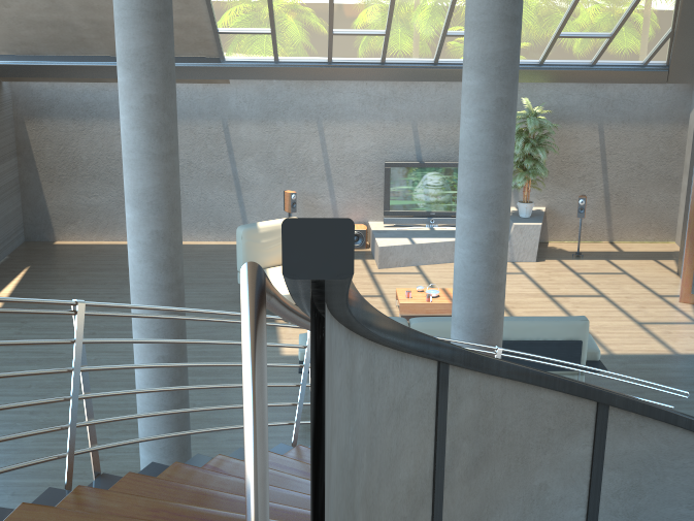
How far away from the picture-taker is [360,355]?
256 cm

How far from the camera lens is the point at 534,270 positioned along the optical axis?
44.8ft

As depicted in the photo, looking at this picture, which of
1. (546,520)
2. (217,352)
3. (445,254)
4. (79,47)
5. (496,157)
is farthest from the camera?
(445,254)

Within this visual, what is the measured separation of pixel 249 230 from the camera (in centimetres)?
1192

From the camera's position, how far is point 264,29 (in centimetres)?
1216

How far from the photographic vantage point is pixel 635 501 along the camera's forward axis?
18.5 ft

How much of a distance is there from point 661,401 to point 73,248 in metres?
9.40

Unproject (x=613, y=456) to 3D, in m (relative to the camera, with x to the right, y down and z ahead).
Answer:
(1.57, 1.16, 5.38)

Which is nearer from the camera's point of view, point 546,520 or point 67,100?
point 546,520

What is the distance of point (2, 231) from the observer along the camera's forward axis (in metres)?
13.9

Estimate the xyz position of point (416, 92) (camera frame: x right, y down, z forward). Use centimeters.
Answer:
(110, -267, 1450)

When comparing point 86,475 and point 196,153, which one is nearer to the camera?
point 86,475

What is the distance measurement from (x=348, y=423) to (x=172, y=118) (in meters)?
4.18

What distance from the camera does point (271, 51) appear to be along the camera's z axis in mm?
12807

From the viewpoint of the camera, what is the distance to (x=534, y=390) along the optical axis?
463 centimetres

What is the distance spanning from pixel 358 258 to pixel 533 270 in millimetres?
2682

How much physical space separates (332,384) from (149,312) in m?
4.63

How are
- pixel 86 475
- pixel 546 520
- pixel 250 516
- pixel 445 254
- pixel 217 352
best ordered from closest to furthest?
pixel 250 516
pixel 546 520
pixel 86 475
pixel 217 352
pixel 445 254

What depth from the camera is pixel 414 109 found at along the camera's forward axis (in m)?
14.6

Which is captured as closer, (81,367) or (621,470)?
(81,367)

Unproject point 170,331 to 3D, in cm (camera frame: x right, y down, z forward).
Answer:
(-125, 51, 651)

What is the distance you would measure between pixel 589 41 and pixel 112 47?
660 centimetres

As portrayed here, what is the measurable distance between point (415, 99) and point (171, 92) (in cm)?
882
